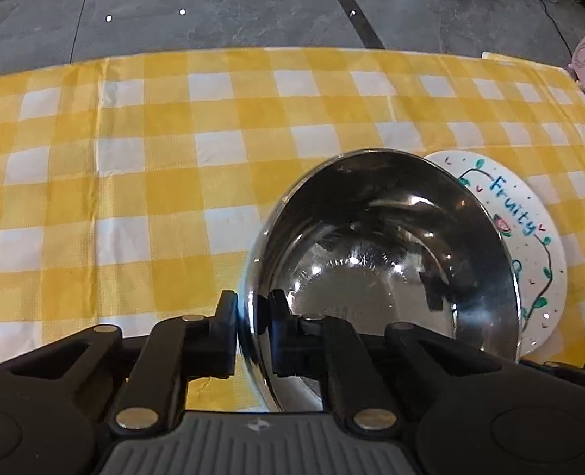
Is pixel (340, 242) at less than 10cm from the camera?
no

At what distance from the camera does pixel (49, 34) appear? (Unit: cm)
around 80.8cm

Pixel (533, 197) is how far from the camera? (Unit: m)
around 0.276m

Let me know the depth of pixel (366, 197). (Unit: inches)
around 7.0in

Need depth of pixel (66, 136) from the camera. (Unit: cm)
around 23.4cm

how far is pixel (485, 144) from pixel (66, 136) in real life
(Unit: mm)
around 321mm

